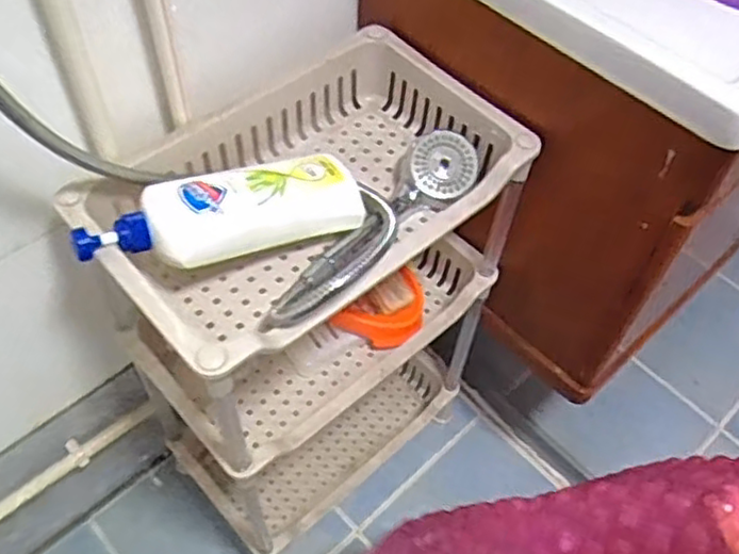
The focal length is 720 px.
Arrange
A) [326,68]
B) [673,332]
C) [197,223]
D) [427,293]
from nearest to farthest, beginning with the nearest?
[197,223], [326,68], [427,293], [673,332]

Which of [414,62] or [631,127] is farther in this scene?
[414,62]

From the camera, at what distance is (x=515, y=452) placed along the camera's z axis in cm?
121.8

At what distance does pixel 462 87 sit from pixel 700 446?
857 millimetres

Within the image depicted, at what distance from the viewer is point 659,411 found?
4.225 ft

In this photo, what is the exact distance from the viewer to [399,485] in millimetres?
1218

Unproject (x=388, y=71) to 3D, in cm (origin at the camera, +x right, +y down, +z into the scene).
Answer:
(2.1, -23.3, 82.1)

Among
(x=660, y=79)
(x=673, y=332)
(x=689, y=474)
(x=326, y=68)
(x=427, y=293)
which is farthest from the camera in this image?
(x=673, y=332)

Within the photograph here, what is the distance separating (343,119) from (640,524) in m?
0.565

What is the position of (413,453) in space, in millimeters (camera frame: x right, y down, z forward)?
(75, 300, 1227)

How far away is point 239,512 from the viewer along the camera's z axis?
104.4 centimetres

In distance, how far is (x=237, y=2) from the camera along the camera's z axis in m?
0.836

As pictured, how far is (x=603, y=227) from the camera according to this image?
733mm

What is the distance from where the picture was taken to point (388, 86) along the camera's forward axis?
835 millimetres

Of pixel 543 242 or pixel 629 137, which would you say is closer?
pixel 629 137

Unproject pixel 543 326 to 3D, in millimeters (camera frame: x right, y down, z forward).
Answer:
(220, 63, 912)

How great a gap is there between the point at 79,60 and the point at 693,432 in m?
1.155

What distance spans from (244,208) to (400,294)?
11.82 inches

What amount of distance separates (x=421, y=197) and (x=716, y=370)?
2.946 feet

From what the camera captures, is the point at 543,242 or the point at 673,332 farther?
the point at 673,332

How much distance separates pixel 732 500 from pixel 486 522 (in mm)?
230

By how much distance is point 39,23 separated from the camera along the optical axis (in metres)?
0.581

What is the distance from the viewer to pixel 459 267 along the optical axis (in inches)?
37.19
